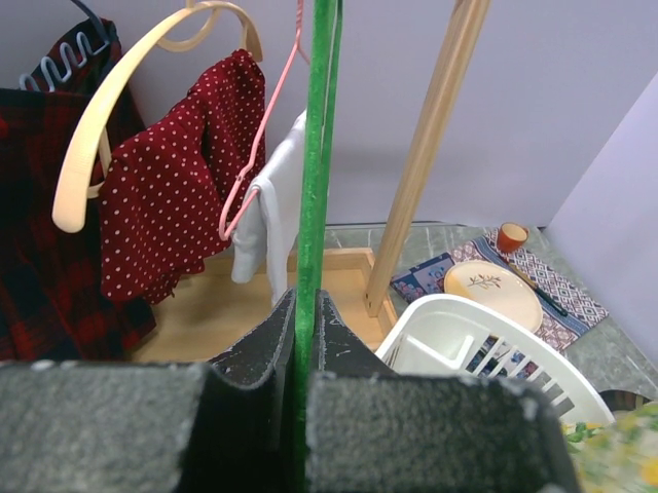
depth to the spot at (545, 188)	99.2 centimeters
depth at the spot at (590, 327)	83.1 centimeters
range the spot at (362, 72) to the spot at (336, 150)	16.1 centimeters
further back: the spot at (628, 333) or the spot at (69, 35)	The spot at (628, 333)
est. distance the spot at (69, 35) to the spot at (628, 333)	113.1 centimeters
depth of the spot at (336, 150)	81.8 centimeters
the spot at (590, 327) distance from the spot at (324, 278)	56.5 centimeters
